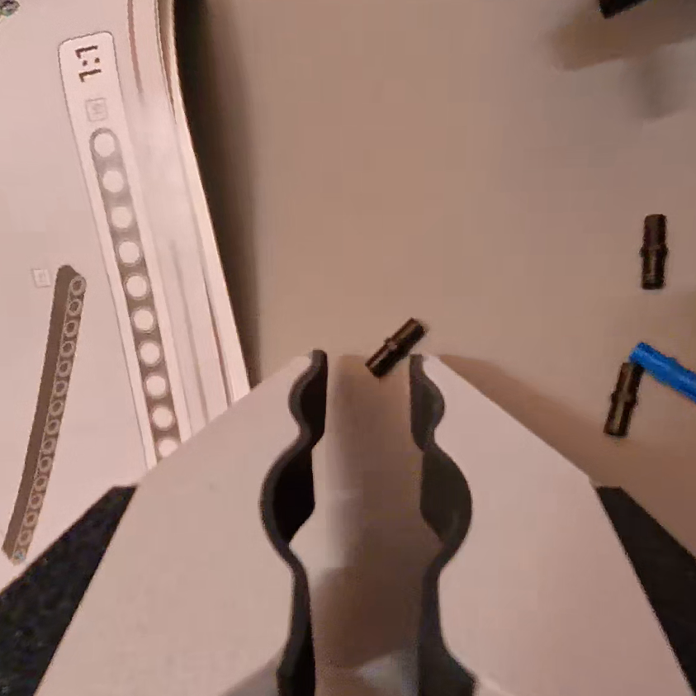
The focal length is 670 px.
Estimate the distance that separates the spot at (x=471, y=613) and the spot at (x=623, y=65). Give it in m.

Roughly 0.142 m in a straight line.

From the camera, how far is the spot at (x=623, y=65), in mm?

Maybe 165 mm.

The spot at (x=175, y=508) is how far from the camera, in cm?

I'd estimate 9.1 cm.

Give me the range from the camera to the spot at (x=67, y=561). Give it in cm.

Depth: 8.2 cm.

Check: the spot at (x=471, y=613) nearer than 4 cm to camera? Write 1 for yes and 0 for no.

0

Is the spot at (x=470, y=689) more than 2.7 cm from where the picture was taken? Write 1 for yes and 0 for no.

1

